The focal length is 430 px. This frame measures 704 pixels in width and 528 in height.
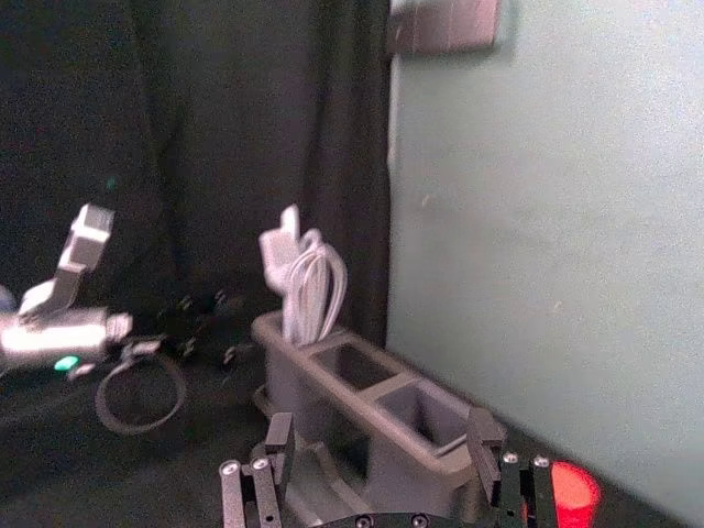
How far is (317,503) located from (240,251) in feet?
2.197

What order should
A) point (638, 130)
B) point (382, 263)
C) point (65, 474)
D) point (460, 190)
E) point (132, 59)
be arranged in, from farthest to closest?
1. point (382, 263)
2. point (460, 190)
3. point (132, 59)
4. point (638, 130)
5. point (65, 474)

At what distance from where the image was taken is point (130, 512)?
38.5 centimetres

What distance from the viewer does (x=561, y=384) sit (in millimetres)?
796

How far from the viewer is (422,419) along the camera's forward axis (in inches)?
12.50

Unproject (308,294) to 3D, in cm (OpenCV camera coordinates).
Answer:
(-3.7, 2.5, 37.2)

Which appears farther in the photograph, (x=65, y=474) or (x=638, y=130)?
(x=638, y=130)

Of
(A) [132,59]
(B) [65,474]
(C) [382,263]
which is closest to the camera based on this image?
(B) [65,474]

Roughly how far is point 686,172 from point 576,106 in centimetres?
18.7

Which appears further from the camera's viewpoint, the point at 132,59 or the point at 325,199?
the point at 325,199

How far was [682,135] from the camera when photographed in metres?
0.591

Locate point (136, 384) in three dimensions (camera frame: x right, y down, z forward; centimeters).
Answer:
(-27.3, 15.2, 54.8)

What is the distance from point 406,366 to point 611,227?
0.393 metres

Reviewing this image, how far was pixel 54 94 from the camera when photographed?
0.702m

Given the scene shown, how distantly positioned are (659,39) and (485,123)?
0.285 meters

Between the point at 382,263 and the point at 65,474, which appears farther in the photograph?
the point at 382,263

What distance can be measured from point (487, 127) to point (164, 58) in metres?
0.604

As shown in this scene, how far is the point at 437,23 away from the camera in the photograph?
32.22 inches

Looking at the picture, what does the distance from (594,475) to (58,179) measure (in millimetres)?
894

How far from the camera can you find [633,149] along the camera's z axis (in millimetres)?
640

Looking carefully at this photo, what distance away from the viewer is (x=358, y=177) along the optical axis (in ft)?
3.310

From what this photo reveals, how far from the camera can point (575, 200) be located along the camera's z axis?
715mm

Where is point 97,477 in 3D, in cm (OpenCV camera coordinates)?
(-24.7, 20.7, 41.7)
